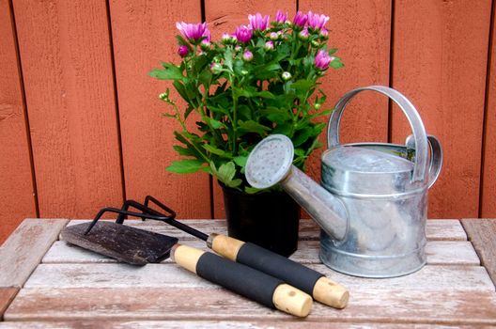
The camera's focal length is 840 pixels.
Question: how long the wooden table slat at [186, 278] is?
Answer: 23.5 inches

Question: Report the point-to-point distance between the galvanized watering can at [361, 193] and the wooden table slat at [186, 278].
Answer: 9.9 inches

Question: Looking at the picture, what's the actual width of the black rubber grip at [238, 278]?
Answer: 1.3 inches

